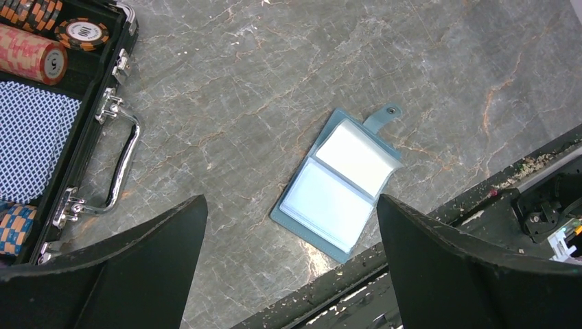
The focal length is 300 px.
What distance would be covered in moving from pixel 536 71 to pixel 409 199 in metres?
0.348

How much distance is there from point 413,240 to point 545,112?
54.1 centimetres

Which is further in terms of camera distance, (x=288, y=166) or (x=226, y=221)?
(x=288, y=166)

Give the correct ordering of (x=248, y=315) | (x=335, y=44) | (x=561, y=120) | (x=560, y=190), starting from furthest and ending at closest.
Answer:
(x=561, y=120) → (x=560, y=190) → (x=335, y=44) → (x=248, y=315)

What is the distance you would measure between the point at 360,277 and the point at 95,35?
377mm

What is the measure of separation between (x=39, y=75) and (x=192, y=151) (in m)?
0.141

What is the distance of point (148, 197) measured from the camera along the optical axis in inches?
11.58

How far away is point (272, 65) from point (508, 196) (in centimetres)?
38.2

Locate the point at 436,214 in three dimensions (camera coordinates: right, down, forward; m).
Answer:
(0.187, 0.065, 0.395)

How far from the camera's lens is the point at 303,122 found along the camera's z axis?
35.6cm

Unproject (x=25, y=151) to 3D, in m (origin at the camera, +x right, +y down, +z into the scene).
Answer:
(-0.226, -0.012, 0.245)

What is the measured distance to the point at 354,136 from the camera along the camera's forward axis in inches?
13.27

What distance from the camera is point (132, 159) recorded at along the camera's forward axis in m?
0.293

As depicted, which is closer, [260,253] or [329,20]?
[260,253]

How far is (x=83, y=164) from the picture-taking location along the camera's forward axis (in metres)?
0.265

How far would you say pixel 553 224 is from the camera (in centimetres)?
42.9

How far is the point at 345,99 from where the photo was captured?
378mm

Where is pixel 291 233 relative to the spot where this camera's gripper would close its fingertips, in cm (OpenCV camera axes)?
(-0.3, 5.6, 18.0)

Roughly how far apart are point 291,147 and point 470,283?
28.3 cm

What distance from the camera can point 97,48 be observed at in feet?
0.924

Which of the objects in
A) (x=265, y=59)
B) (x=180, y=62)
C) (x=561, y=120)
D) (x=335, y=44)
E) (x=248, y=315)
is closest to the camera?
(x=248, y=315)

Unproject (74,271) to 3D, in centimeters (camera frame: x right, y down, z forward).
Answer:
(-4.6, 2.2, 6.1)

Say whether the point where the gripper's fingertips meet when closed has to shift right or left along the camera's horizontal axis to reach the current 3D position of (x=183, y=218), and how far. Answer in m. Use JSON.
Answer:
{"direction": "left", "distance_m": 0.042}

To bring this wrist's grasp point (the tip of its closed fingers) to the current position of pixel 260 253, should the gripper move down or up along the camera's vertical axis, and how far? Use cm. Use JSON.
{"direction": "down", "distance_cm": 7.5}

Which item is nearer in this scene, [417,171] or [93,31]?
[93,31]

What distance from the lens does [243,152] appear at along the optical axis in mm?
329

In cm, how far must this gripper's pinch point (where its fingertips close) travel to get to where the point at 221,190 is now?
18.3
